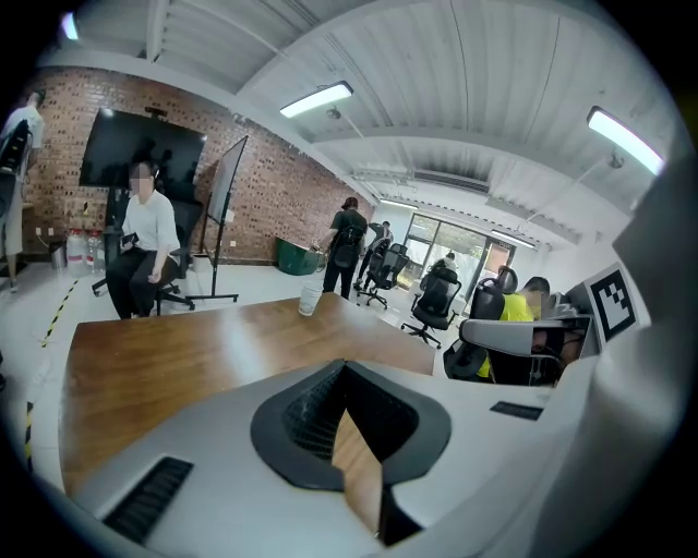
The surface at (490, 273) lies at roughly 3.98 metres from the camera.
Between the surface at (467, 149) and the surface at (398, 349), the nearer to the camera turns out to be the surface at (398, 349).
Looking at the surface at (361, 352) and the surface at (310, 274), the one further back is the surface at (310, 274).
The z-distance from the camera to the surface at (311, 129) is 2.49 metres.
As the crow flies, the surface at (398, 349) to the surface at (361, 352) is 0.16 metres.
